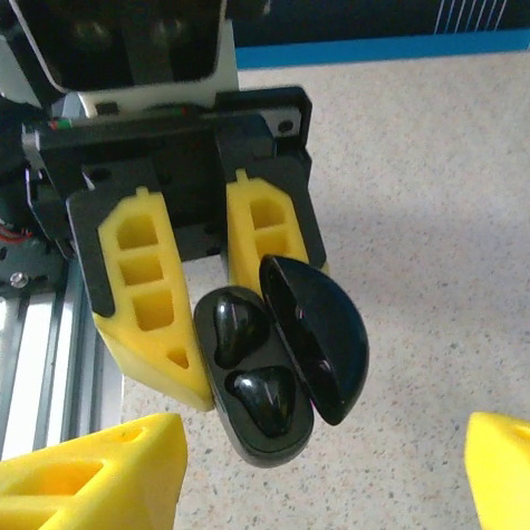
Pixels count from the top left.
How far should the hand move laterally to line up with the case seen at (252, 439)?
left 1.7 centimeters
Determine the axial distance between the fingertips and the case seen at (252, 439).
approx. 0.7 centimeters
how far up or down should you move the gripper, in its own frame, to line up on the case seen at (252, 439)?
down 0.9 centimeters
